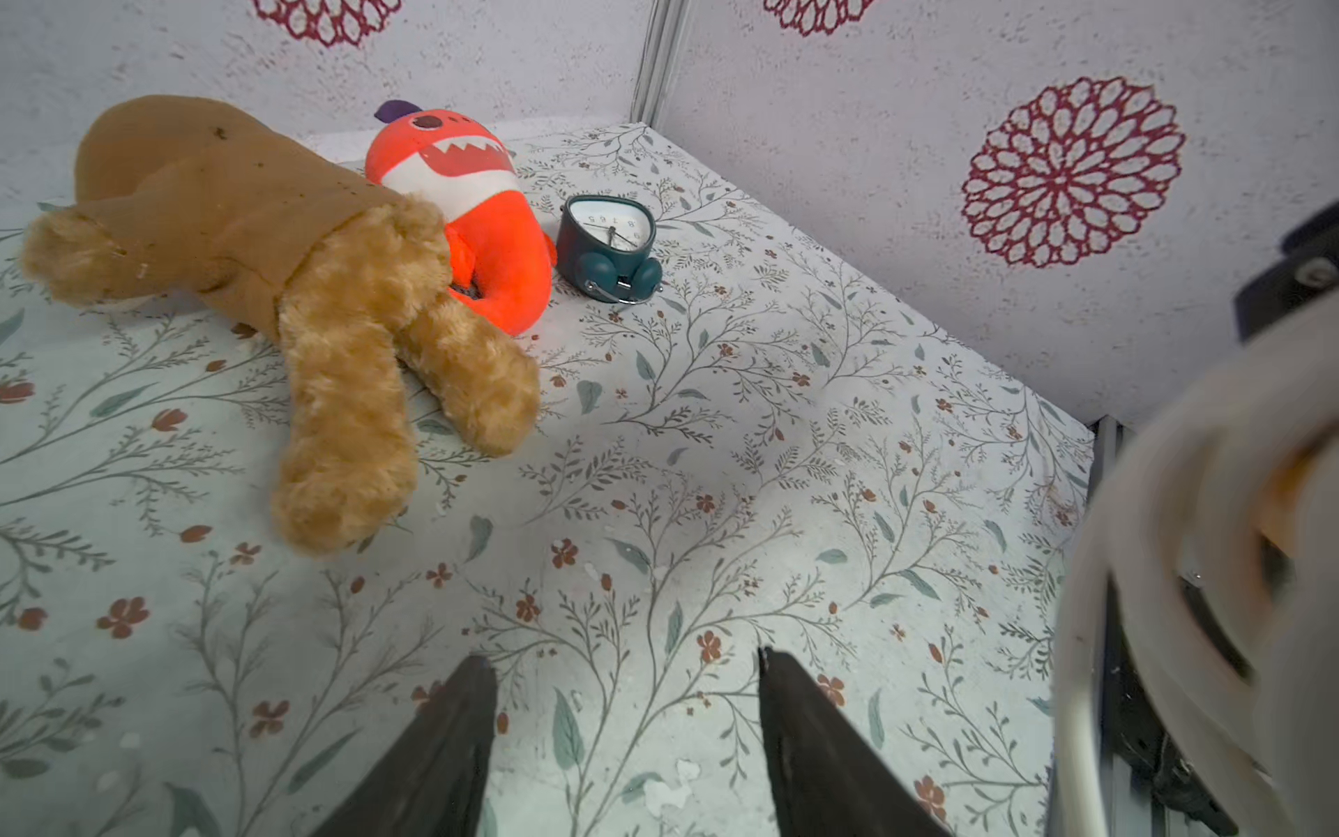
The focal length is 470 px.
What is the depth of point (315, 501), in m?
0.21
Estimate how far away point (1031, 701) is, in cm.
29.7
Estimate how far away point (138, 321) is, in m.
0.29
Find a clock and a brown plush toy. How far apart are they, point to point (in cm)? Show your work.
Clock: pixel (607, 231), depth ≈ 40.8 cm
Brown plush toy: pixel (211, 207), depth ≈ 23.0 cm
Offset in the image plane ≈ 19.0 cm
Depth offset = 40.8 - 23.0 = 17.8 cm
Total distance = √(offset in the image plane² + depth offset²) = √(19.0² + 17.8²) = 26.0 cm
